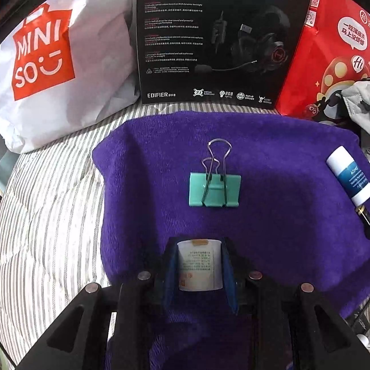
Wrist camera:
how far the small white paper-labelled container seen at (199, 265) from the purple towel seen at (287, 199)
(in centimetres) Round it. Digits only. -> 11
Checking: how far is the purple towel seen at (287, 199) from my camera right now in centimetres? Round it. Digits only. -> 15
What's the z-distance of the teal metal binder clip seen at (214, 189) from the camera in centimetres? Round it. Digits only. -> 14
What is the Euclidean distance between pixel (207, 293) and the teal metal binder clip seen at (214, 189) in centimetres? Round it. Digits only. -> 8
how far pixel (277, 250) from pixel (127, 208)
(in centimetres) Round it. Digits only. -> 12
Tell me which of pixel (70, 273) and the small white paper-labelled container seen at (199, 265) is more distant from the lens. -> pixel (70, 273)
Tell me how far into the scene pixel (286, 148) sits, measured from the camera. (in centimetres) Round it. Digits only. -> 18
